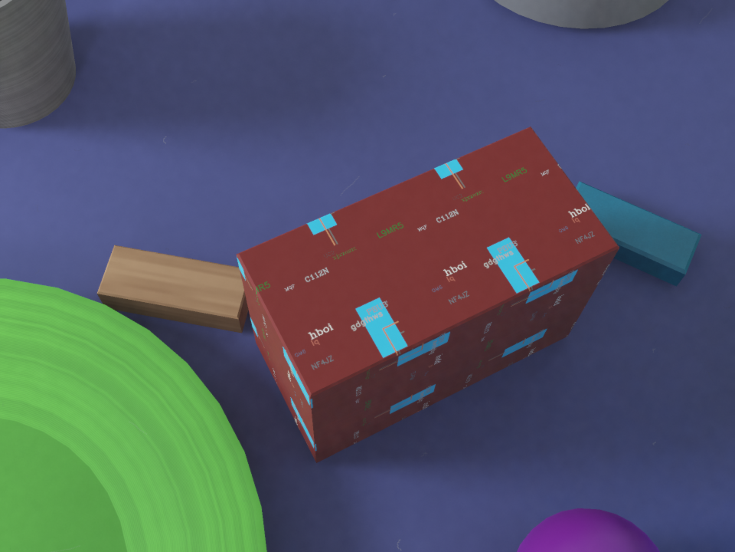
<question>How far away does the surface at [532, 324] sit from the point where this was shot? Measure in mm. A rough figure will do. Reply in plain English.</question>
<answer>It's roughly 347 mm from the lens.</answer>
<question>which is deeper the box @ [423, 289] or the surface at [633, 32]
Reply in plain English.</question>
<answer>It's the surface at [633, 32].</answer>
<question>From where the camera sits, does the surface at [449, 18] lie nearer than the surface at [11, 526]?</question>
<answer>no</answer>
<question>Depth reading at the block @ [174, 289]? Measure in mm. A rough figure will do. Reply in plain English.</question>
<answer>Looks like 379 mm.</answer>
